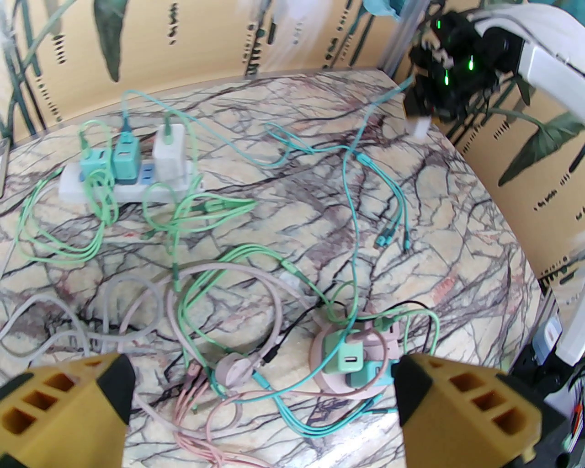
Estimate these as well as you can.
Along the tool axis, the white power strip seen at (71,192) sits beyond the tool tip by 10 in.
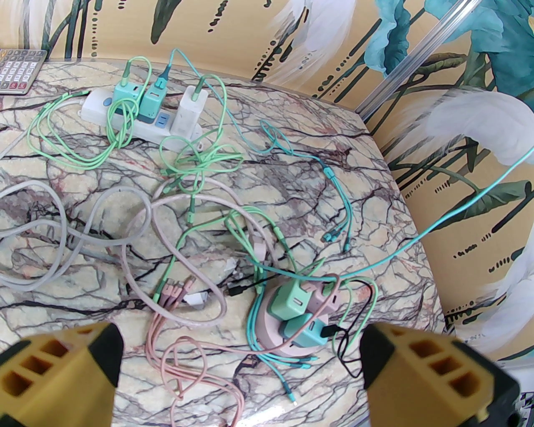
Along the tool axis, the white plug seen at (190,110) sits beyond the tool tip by 12 in.
